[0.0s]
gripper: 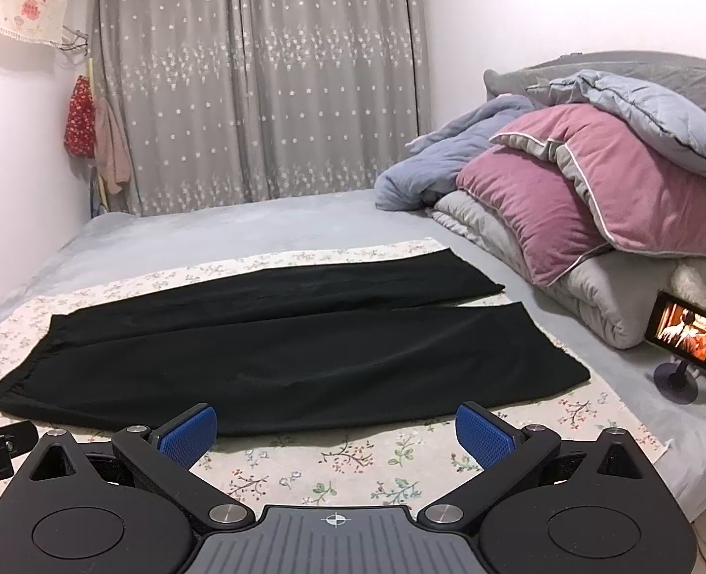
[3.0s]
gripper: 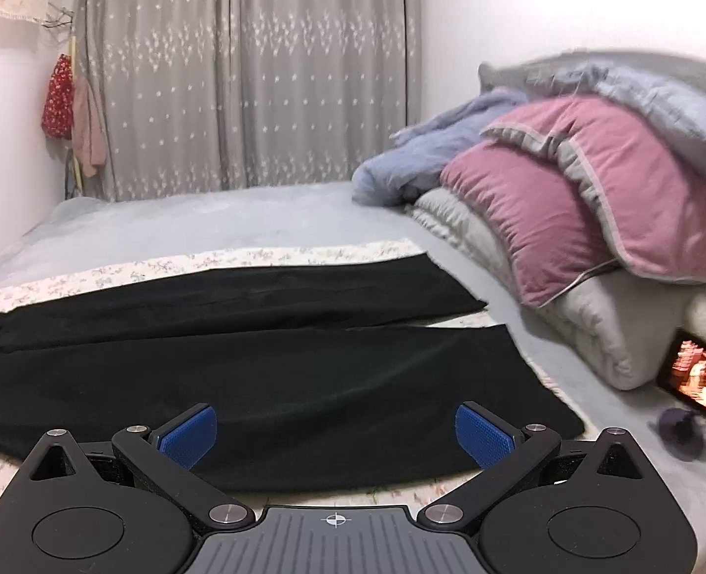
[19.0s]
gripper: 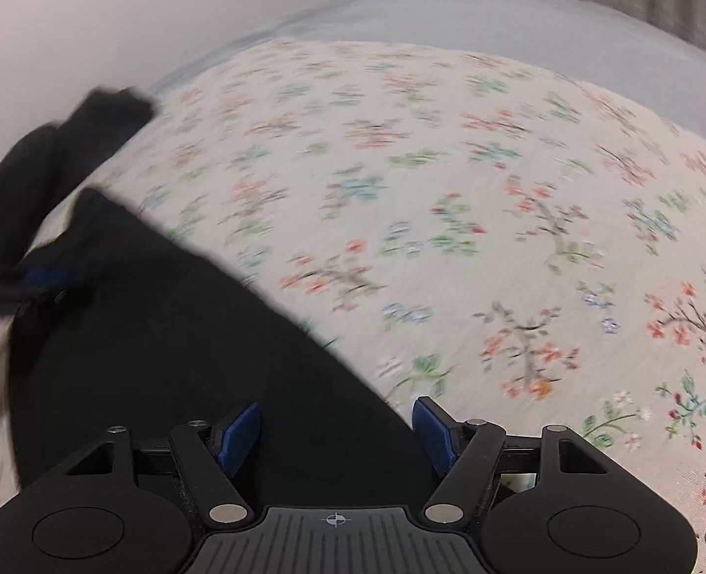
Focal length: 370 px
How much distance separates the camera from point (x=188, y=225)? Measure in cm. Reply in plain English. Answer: Its depth is about 28 cm.
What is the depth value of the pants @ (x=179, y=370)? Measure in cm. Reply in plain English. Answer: It's roughly 19 cm from the lens.
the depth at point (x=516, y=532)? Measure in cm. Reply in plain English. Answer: That's 5 cm.
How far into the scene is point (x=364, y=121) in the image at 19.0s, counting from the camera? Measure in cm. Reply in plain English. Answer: 30 cm or so.
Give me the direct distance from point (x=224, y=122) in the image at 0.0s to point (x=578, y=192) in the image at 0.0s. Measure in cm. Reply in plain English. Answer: Estimated: 231 cm.
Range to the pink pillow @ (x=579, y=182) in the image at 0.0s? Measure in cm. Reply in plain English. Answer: 45 cm or so.
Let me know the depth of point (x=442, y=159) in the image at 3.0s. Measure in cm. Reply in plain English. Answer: Maybe 96 cm.
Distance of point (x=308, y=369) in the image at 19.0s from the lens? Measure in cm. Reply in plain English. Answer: 16 cm or so.
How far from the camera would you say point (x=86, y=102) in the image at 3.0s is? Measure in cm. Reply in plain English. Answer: Somewhere near 174 cm.
